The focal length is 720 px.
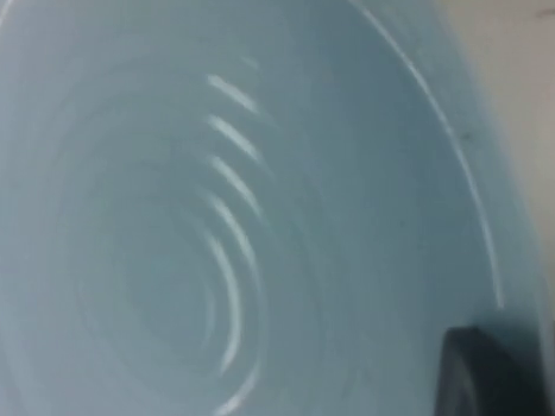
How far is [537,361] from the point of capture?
4.23 inches

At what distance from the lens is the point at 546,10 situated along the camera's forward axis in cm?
15.2

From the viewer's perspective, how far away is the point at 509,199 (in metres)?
0.153

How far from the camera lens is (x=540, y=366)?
0.106m

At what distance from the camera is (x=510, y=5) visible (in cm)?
15.5

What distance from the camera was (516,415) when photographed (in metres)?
0.082

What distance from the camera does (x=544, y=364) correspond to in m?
0.106

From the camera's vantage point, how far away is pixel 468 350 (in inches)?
4.18

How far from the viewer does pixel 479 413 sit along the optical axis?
8.5 cm
